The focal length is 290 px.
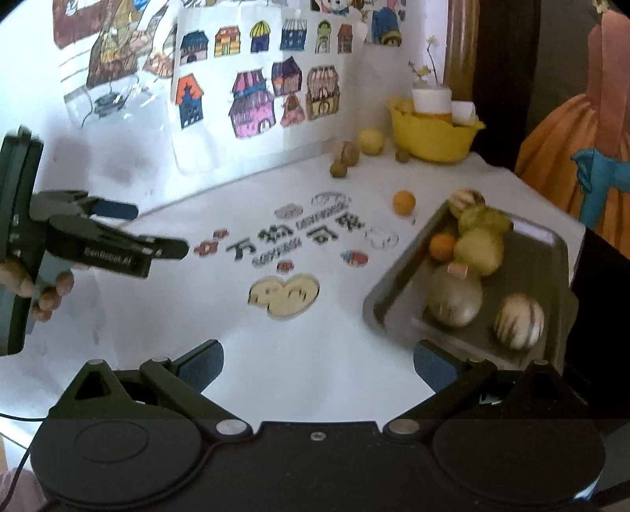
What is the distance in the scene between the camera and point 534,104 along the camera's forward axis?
537 millimetres

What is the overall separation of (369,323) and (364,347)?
2.2 centimetres

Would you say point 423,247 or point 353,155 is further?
point 353,155

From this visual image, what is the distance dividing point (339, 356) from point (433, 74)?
62.1cm

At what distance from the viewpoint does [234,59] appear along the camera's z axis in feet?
1.09

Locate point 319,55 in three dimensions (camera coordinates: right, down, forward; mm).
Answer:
(1, -377, 409)

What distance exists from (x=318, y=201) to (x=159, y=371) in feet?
1.24

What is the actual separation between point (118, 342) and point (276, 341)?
0.17 m

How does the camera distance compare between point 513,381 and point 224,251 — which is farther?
point 224,251

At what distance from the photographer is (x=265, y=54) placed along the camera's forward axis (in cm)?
35.4

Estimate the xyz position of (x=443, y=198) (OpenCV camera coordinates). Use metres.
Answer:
(0.203, -0.120, 0.440)

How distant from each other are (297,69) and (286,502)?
52.4 centimetres

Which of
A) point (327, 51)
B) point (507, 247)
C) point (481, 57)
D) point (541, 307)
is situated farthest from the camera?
point (481, 57)

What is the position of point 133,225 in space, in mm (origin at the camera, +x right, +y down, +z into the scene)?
(-278, -71, 375)

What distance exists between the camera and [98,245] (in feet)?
0.49

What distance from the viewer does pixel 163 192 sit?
1.306 ft

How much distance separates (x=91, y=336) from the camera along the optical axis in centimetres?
24.7

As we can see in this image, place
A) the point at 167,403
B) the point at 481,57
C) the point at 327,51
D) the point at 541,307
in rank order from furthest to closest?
the point at 481,57 > the point at 327,51 > the point at 541,307 > the point at 167,403

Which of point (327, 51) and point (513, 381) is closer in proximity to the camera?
point (513, 381)

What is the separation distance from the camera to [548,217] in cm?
41.5

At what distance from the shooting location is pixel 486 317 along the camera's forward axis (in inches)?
10.35

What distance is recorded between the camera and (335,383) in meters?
0.23

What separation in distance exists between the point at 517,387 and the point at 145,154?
1.514 ft
